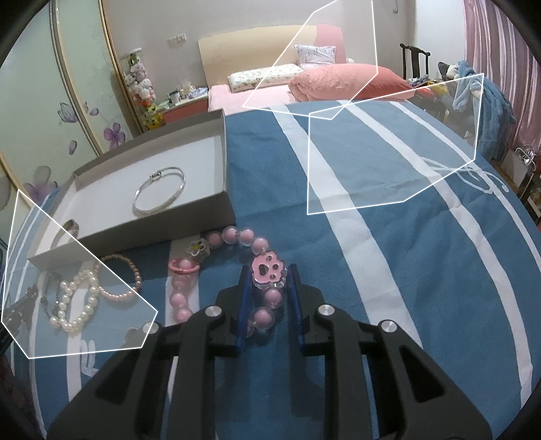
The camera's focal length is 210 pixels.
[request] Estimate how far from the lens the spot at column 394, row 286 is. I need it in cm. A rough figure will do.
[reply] Maybe 12 cm.
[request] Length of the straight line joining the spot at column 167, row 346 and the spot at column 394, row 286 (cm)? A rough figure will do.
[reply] I get 13 cm.
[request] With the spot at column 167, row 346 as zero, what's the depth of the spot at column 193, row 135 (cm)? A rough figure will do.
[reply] 22 cm.
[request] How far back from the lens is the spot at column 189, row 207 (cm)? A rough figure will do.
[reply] Around 14 cm.
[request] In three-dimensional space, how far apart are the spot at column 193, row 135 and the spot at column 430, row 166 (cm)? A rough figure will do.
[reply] They're about 33 cm apart.
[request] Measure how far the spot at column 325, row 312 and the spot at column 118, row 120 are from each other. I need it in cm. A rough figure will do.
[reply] Roughly 223 cm.
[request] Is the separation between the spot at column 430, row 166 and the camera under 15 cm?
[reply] no
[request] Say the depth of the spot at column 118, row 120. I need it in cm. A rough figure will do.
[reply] Its depth is about 143 cm.
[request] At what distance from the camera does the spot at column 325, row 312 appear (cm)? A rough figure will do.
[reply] About 7 cm from the camera.
